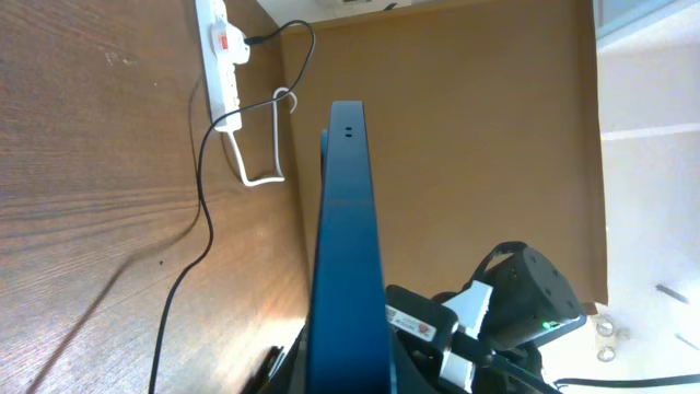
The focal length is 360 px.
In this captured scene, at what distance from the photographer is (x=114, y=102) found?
0.347m

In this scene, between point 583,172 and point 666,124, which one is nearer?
point 583,172

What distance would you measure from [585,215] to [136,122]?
98.2cm

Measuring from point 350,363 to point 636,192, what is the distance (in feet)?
9.576

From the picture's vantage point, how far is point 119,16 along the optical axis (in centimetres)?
36.5

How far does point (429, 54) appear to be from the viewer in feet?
2.958

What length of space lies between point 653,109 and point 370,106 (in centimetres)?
199.1

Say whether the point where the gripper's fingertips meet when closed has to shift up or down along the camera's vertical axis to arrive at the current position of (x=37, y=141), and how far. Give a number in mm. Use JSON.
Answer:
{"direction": "up", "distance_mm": 76}

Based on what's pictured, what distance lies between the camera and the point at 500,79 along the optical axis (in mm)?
886

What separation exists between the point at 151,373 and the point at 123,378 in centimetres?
4.0

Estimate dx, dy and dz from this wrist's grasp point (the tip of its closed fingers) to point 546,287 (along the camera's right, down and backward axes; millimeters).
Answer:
(135, 28, -147)

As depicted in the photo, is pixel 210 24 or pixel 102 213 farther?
pixel 210 24

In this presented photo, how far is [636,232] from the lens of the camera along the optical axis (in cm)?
234.9

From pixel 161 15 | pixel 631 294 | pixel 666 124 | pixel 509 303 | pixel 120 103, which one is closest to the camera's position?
pixel 509 303

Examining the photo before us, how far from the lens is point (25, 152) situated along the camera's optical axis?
0.258 m

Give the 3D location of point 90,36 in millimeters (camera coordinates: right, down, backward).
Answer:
(-242, -149, -326)

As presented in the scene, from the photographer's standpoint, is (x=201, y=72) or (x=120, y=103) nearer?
(x=120, y=103)

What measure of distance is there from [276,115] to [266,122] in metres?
0.076

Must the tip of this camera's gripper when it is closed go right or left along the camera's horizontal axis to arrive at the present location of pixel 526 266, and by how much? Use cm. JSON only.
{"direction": "right", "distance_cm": 12.3}

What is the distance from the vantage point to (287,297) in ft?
2.666

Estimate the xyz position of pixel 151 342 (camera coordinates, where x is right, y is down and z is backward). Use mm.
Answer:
(-208, 151, -368)

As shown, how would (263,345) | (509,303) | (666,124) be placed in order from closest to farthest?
(509,303) < (263,345) < (666,124)

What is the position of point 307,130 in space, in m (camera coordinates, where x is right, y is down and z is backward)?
(-0.117, -0.182, -0.972)

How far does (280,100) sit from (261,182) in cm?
28.7

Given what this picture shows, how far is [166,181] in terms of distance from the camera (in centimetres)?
42.0

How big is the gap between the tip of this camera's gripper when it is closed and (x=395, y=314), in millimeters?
96

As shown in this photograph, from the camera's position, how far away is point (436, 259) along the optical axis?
0.949m
